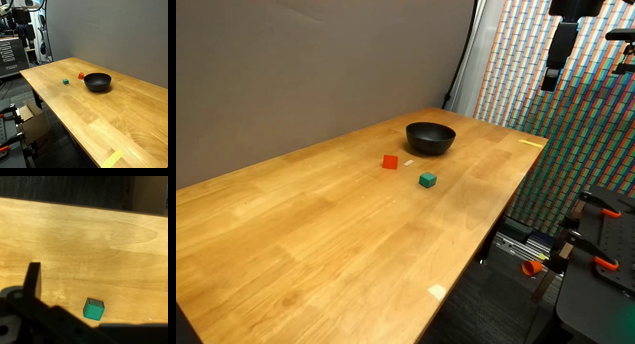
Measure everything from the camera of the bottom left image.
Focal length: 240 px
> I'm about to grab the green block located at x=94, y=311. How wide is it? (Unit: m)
The green block located at x=94, y=311 measures 0.040 metres across.
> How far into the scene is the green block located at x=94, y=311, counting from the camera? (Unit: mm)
The green block located at x=94, y=311 has a depth from the camera of 479 millimetres.
